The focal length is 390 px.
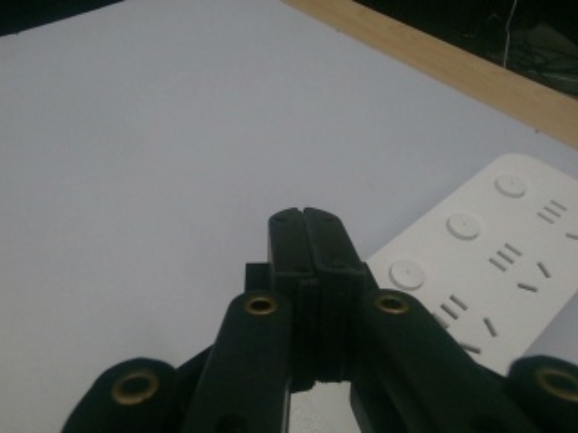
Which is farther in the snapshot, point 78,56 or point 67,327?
point 78,56

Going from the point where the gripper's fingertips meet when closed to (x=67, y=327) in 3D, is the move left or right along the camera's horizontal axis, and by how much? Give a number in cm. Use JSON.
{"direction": "left", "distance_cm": 10.9}

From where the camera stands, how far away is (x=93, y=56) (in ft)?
1.141

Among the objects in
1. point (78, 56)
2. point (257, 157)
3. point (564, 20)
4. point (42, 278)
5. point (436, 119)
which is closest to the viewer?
point (42, 278)

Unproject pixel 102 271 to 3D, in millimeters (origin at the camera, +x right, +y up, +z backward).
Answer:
(-102, -30, -206)

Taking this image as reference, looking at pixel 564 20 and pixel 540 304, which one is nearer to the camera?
pixel 540 304

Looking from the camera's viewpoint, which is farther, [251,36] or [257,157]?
[251,36]

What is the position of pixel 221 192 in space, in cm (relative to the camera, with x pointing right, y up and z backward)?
(-4.4, 1.5, -24.9)

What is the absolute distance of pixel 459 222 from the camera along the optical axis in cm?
19.8

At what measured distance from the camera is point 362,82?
0.336 m

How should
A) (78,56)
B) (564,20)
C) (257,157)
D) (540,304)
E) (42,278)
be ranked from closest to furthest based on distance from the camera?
(540,304) < (42,278) < (257,157) < (78,56) < (564,20)

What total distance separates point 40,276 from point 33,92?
0.622 feet

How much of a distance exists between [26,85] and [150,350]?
0.271m

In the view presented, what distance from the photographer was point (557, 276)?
182mm

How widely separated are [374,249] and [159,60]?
0.261 metres

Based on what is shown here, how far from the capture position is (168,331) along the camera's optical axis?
0.188 m

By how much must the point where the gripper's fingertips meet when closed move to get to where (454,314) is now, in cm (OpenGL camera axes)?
(6.8, -3.4, -5.5)

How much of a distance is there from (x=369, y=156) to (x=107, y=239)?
0.587 feet

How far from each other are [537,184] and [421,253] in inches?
3.33

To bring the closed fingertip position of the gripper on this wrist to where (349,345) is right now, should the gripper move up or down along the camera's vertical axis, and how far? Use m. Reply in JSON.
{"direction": "down", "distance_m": 0.019}

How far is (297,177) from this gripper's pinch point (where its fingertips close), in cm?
15.1

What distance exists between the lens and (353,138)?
28.9cm

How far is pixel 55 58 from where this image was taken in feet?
1.128

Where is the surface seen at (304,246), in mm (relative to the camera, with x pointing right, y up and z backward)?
(3, -7, -88)

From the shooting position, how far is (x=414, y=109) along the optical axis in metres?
0.313

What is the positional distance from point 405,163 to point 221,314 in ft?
0.530

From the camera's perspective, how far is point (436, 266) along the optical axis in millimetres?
182
